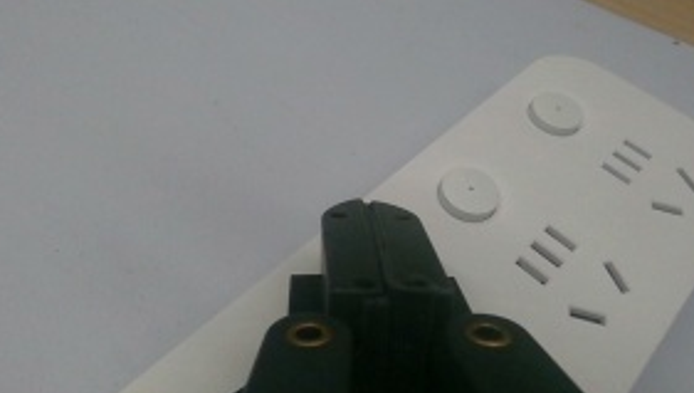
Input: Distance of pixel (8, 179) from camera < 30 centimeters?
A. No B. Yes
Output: B
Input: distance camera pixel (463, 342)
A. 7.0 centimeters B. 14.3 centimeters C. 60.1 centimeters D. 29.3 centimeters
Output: A
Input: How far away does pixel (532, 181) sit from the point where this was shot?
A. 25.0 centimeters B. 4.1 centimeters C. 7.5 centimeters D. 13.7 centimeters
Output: D
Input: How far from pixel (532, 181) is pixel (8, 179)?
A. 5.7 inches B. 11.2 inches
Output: A
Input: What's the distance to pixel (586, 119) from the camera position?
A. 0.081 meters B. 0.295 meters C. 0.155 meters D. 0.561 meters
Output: C
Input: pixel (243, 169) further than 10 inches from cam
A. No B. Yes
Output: A
